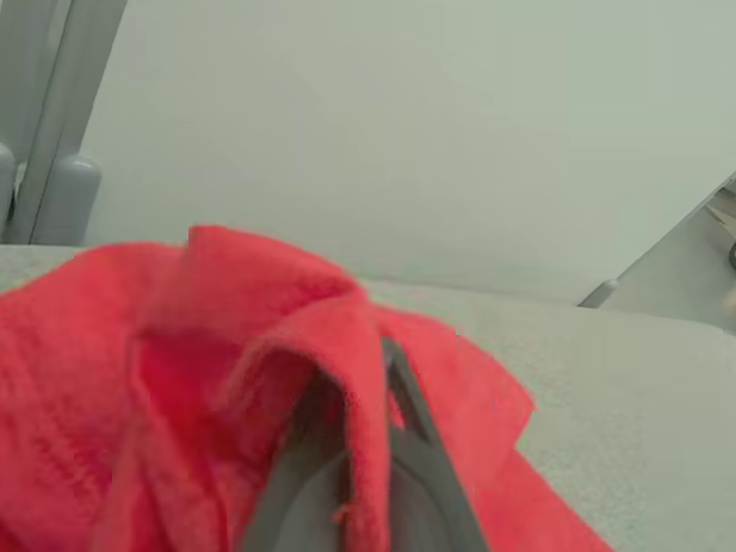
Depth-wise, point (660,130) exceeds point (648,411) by 31.4 cm.
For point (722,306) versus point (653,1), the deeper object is point (722,306).
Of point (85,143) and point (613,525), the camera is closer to point (613,525).
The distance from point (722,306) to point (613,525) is 224.0 cm.
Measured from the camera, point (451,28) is 53.7 cm away.
